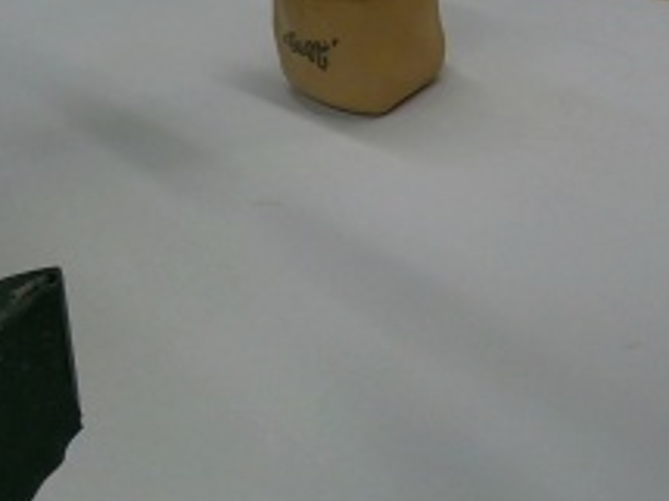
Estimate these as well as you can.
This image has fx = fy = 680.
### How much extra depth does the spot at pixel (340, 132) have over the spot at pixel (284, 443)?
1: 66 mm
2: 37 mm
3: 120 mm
3: 120 mm

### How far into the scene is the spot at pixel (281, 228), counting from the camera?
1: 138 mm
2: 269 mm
2: 269 mm

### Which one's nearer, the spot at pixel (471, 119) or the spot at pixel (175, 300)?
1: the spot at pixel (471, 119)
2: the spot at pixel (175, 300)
2: the spot at pixel (175, 300)

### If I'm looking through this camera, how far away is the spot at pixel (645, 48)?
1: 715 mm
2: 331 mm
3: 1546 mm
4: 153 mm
2: 331 mm

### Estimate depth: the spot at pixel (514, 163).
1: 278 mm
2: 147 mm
1: 278 mm

